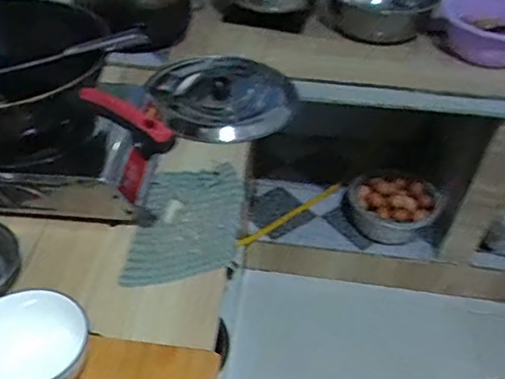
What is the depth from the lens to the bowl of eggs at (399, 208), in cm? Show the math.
Opposite edges: (344, 202), (443, 202)
True span across the view ~ 30.0 cm
Span in pixels = 443 - 344 = 99 px
Focal length ~ 540 px
Depth = focal length * true span / span in pixels = 540 * 30.0 / 99 = 163.6 cm
